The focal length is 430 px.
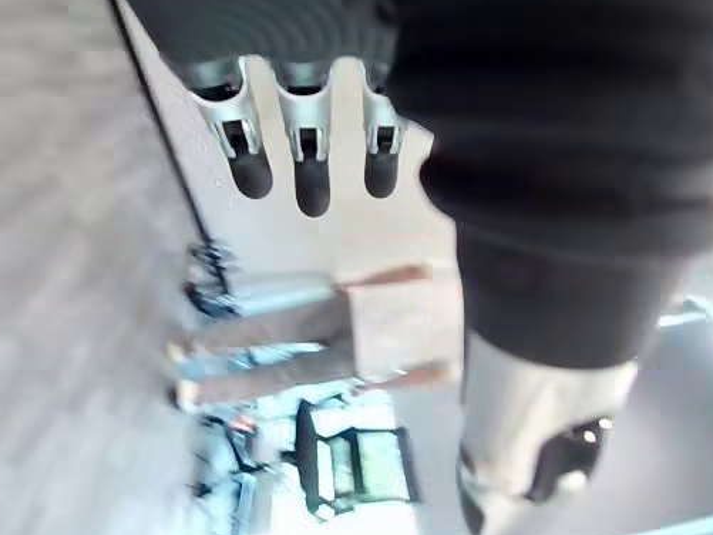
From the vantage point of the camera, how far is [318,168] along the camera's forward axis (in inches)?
7.16

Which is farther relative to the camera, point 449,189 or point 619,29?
point 449,189

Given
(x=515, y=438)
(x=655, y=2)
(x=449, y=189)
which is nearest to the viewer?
(x=655, y=2)

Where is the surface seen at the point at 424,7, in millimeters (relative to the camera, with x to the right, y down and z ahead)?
(8, -31, 51)

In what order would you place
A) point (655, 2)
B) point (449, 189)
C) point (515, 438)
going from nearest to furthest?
point (655, 2) → point (449, 189) → point (515, 438)

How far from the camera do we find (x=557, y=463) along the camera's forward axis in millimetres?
101

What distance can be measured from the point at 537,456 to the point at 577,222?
0.229 ft

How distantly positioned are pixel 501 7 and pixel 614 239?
0.104ft

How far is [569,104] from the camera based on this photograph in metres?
0.049

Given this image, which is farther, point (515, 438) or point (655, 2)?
point (515, 438)

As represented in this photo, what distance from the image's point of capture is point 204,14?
0.206 ft

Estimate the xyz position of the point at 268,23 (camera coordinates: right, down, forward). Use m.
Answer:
(-0.013, -0.035, 0.063)

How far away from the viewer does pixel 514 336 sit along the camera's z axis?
0.083 m

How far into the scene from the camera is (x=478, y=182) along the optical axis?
61 millimetres

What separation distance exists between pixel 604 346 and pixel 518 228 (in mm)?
34

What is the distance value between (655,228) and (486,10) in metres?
0.034

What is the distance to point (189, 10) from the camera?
0.205ft

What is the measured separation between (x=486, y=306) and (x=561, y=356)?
0.016 metres

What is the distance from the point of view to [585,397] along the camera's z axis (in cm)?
8.8

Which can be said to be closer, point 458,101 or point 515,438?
point 458,101

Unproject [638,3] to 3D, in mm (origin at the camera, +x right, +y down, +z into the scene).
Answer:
(28, -26, 43)

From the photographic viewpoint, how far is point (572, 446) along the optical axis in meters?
0.097

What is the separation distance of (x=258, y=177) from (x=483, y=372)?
12.1 cm
